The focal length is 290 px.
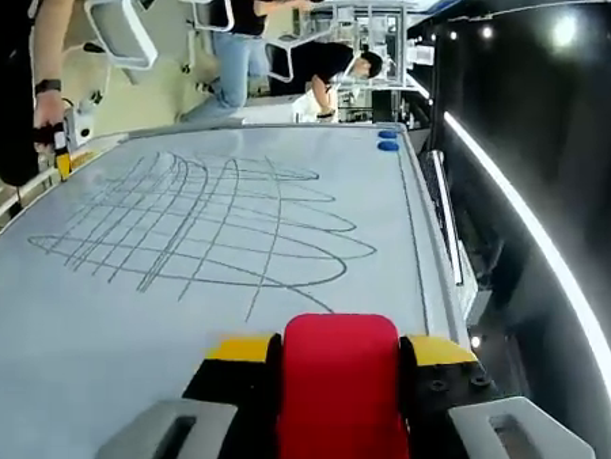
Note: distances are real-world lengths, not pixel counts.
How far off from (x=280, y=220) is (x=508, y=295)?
9.588ft

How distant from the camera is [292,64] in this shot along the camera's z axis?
204.3 centimetres

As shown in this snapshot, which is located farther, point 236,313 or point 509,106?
point 509,106

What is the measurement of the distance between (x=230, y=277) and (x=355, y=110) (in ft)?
16.407

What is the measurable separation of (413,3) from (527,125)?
8.680 feet

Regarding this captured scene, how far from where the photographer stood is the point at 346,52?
77.53 inches

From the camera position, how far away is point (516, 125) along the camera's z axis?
2.019 m

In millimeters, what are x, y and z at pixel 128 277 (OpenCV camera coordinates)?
(-115, 33, 158)

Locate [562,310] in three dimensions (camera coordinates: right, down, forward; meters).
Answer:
(1.873, 0.657, 1.426)

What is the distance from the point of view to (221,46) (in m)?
1.299

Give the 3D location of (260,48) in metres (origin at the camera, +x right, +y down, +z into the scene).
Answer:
(-0.300, -1.082, 1.469)

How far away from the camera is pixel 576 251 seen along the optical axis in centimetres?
130.1

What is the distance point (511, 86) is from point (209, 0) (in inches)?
106.54

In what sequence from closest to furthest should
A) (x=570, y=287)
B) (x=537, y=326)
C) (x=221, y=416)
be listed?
(x=221, y=416) < (x=570, y=287) < (x=537, y=326)

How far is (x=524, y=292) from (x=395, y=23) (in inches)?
162.54

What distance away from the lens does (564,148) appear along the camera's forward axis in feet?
4.632

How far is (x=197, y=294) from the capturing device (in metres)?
0.145

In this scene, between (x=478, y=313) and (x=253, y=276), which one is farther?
(x=478, y=313)

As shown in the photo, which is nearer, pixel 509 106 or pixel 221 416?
pixel 221 416

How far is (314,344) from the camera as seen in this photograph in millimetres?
102

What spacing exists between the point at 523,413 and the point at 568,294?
1.830 metres

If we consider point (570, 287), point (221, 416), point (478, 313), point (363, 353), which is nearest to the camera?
point (221, 416)

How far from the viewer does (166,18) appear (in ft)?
3.109
